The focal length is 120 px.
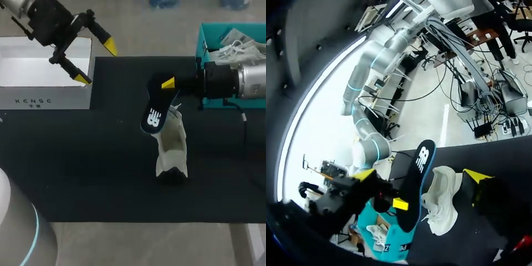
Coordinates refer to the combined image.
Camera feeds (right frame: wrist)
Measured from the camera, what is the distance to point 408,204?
0.251 meters

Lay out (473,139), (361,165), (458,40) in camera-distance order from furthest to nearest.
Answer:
(473,139) → (458,40) → (361,165)

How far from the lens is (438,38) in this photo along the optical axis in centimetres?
62.1

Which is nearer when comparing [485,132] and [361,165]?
[361,165]

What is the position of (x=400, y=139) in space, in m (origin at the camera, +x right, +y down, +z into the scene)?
(0.030, 0.153, 2.605)

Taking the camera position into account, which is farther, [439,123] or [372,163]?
[439,123]

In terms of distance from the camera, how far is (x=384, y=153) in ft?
1.673

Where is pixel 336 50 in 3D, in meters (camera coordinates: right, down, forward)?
(-2.351, -2.773, 2.868)

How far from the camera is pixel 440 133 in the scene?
1673mm

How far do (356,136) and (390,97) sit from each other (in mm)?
1836

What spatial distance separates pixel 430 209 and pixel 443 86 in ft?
7.696

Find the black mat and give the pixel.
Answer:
(526, 161)

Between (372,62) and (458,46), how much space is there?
0.616 meters

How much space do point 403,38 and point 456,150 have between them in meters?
0.698

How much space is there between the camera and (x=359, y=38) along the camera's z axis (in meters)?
3.237

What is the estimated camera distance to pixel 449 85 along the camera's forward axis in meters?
1.992

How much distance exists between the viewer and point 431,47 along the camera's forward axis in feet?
12.734

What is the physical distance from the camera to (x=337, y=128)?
3.008m
